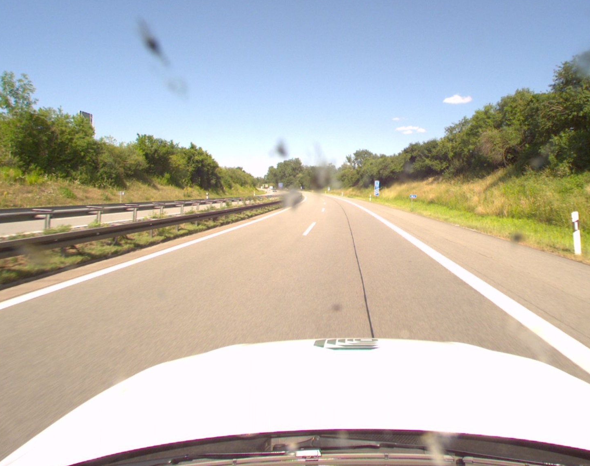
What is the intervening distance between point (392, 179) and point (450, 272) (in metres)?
68.8

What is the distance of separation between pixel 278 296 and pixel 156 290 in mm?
2108

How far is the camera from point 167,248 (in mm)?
12364

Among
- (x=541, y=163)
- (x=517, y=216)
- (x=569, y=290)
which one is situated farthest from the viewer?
(x=541, y=163)

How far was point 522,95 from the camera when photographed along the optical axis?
29.7m

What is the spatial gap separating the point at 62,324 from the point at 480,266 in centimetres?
679

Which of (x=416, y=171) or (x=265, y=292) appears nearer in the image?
(x=265, y=292)

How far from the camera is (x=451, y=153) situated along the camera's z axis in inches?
1612

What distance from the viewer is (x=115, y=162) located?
46672 mm

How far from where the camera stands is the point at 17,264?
8520mm

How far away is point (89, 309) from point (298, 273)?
3.38m

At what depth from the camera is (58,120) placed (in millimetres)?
38829

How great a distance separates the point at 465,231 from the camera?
1390 cm

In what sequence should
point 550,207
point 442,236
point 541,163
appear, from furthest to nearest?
point 541,163
point 550,207
point 442,236

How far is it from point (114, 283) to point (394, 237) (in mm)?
8312

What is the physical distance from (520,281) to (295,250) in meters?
5.97

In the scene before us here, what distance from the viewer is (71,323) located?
17.6 feet

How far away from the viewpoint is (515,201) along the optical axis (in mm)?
19953

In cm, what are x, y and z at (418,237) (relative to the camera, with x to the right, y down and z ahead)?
(408, 13, 1255)

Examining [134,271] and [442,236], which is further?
[442,236]

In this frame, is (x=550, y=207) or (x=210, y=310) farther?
(x=550, y=207)

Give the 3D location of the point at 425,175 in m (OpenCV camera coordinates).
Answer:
(19.83, -8.61, 57.08)

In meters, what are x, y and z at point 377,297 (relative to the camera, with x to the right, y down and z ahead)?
(1.23, 0.90, 5.74)
